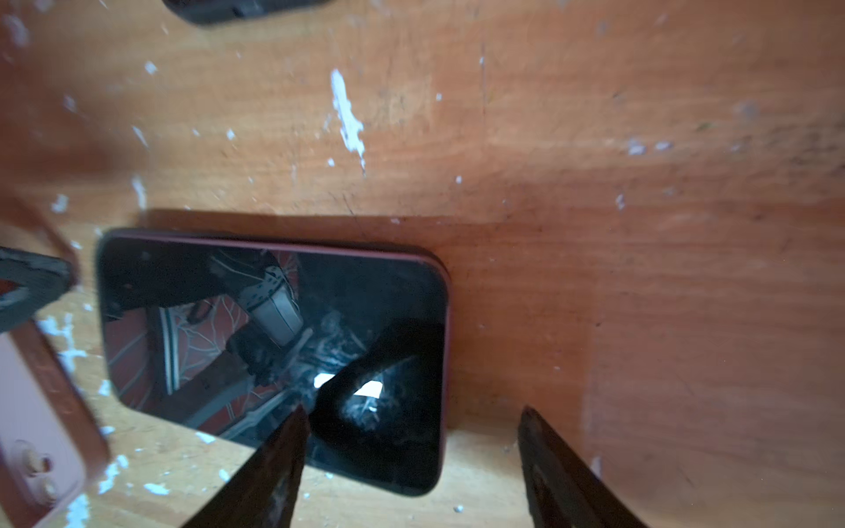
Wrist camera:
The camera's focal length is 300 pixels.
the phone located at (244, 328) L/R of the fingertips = left
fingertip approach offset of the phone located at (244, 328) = 2.5 cm
